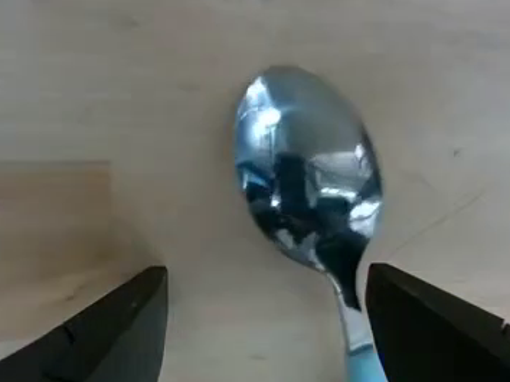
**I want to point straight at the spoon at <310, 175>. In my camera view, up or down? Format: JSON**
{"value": "up"}

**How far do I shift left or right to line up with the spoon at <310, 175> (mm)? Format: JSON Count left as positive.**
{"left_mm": -7}

